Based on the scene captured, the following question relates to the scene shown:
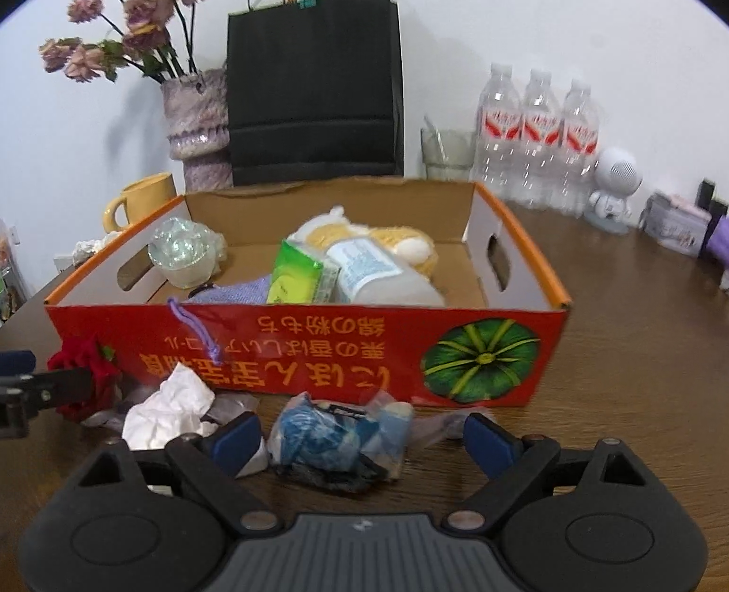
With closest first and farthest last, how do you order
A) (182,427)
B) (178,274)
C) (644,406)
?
(182,427) → (644,406) → (178,274)

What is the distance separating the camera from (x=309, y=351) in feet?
0.56

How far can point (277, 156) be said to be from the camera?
0.48m

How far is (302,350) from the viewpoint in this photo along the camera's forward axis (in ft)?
0.56

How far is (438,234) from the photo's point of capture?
367 mm

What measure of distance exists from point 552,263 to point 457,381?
0.809 feet

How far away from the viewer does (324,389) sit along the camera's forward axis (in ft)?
0.61

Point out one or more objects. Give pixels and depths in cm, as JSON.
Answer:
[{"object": "green packet", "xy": [294, 279], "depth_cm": 19.8}, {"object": "red cardboard box", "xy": [316, 356], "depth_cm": 17.1}, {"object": "white figurine", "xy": [614, 186], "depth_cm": 42.4}, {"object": "red rose", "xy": [104, 384], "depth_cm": 16.9}, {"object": "bottle", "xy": [381, 276], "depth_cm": 17.8}, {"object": "crumpled white tissue", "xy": [169, 409], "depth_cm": 15.6}]

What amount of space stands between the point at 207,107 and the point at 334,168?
244 millimetres

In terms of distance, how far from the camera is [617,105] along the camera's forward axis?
0.40m

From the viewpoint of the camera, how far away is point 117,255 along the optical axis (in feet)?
0.84

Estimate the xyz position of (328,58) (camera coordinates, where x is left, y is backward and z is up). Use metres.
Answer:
(0.048, -0.396, 0.323)

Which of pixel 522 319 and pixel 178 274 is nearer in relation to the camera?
pixel 522 319

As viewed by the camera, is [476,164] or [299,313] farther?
[476,164]

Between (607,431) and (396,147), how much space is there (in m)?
0.42

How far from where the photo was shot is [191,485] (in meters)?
0.06

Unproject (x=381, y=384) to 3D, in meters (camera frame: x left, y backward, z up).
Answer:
(-0.009, -0.179, -0.046)

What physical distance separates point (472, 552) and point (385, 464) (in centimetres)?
11.2
